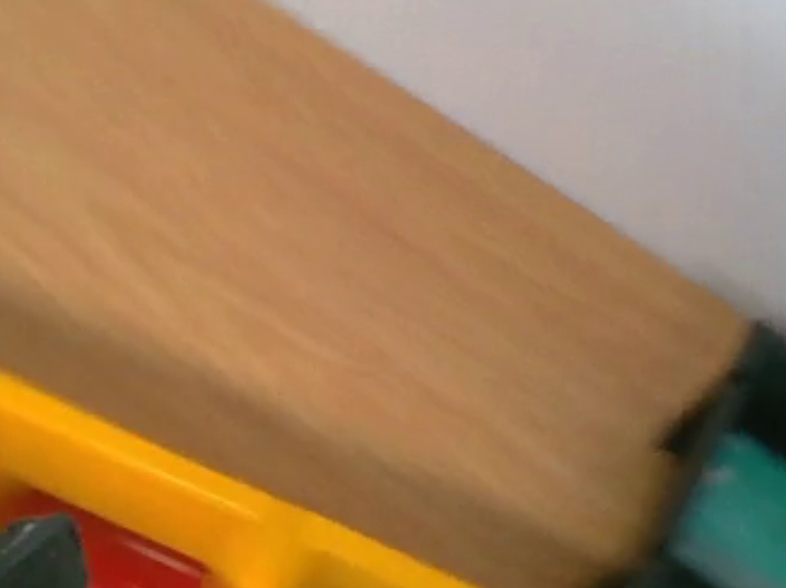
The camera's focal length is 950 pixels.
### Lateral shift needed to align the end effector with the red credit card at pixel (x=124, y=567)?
3.2 cm left

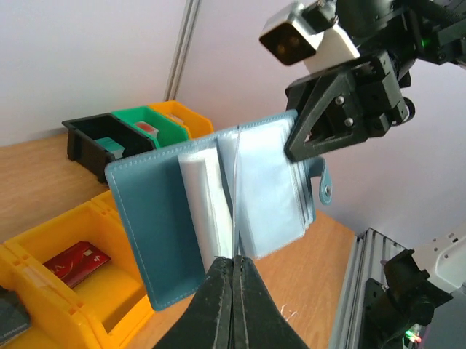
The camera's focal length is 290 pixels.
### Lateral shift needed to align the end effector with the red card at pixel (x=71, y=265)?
22.9 cm left

